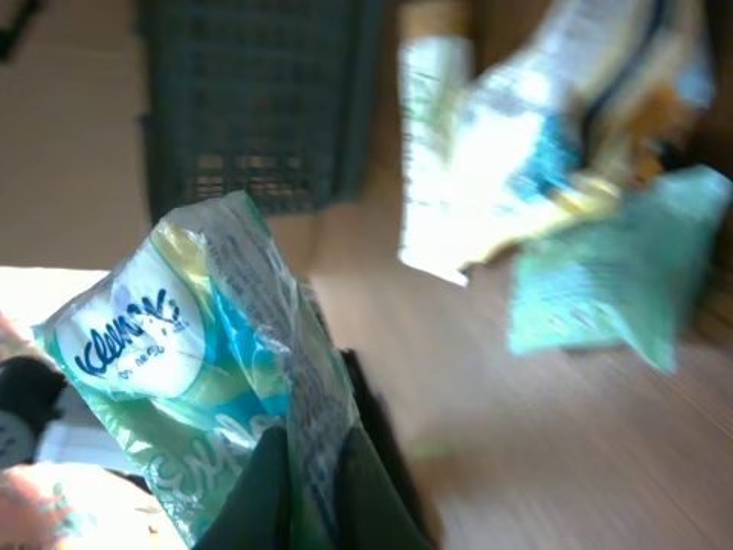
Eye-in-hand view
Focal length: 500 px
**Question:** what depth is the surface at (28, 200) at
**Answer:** It's about 80.3 cm away.

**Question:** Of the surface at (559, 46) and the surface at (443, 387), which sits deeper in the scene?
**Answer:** Looks like the surface at (443, 387).

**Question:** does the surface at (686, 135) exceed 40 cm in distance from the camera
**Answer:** No

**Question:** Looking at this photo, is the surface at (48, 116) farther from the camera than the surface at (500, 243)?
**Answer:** Yes

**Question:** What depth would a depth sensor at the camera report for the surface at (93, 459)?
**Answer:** It's 41.5 cm away.

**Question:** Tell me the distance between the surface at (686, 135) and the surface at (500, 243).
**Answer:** That's roughly 12.8 cm.

